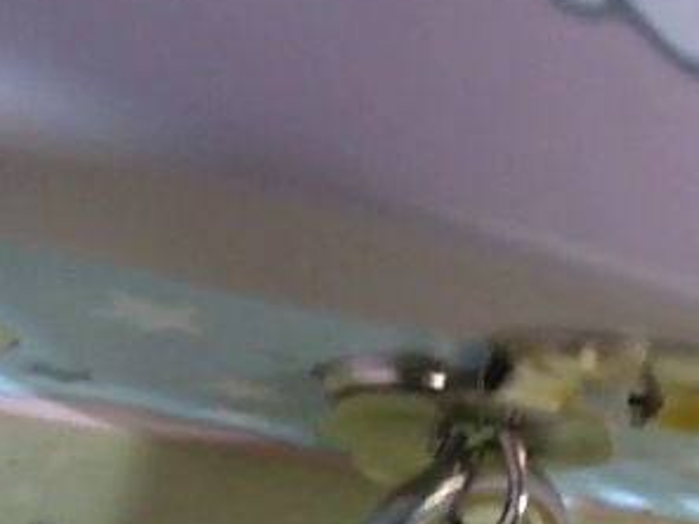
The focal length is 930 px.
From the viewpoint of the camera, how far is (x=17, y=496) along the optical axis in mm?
93

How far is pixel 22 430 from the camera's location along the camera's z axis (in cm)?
9.5

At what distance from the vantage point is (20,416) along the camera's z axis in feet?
0.31

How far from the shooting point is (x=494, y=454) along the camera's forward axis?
0.06 meters

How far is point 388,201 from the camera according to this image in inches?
1.35

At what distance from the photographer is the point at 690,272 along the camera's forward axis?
0.04 meters

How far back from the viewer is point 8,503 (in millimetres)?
92

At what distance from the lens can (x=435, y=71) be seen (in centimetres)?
3.5

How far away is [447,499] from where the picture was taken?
0.206 ft

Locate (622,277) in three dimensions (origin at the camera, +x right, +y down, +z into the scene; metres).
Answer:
(0.011, 0.001, 0.037)

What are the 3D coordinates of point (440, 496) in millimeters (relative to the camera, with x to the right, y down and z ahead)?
(6, 16, 63)
